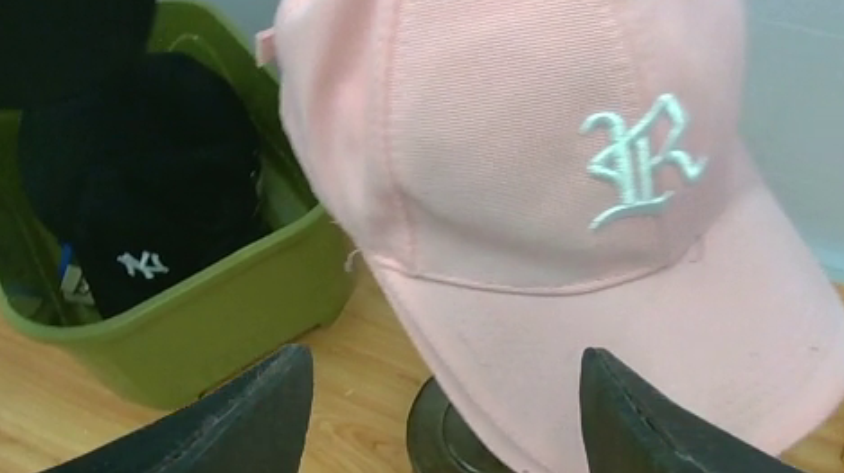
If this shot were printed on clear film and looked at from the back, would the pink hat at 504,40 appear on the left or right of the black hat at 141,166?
left
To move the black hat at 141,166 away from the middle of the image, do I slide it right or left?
left
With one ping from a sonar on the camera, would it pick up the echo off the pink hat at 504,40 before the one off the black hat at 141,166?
yes
